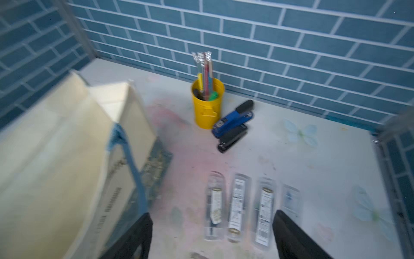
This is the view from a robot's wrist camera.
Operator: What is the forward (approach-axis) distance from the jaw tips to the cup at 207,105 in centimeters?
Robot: The approach-axis offset between the TCP and the cup at 207,105 is 32.3 centimeters.
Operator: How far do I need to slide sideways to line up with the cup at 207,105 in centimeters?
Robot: The side-to-side move that centers the gripper on the cup at 207,105 is 0.6 centimeters left.
